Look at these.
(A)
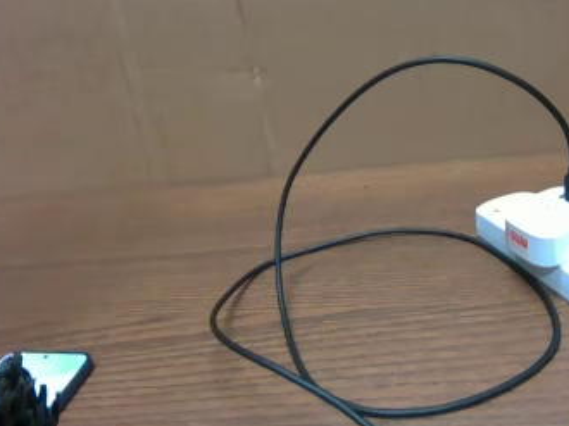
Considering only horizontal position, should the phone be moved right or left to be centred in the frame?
right
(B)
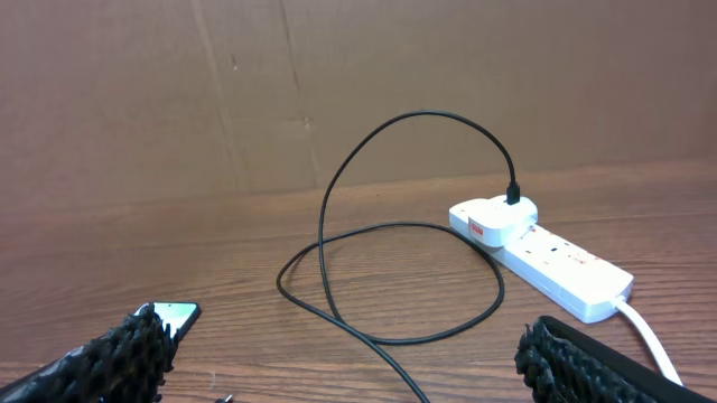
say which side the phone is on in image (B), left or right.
left
